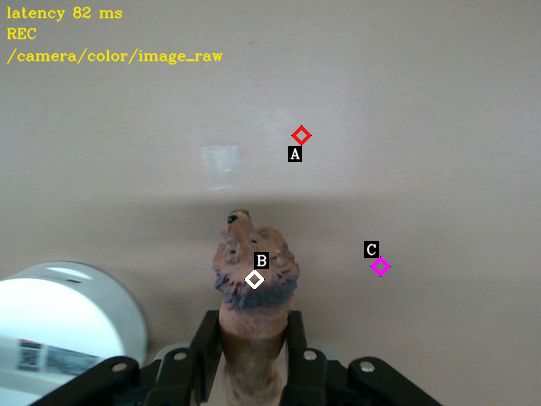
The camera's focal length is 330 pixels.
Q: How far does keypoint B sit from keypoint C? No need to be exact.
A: 6 in
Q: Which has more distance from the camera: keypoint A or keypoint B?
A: Keypoint A
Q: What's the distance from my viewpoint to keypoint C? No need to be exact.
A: 9 in
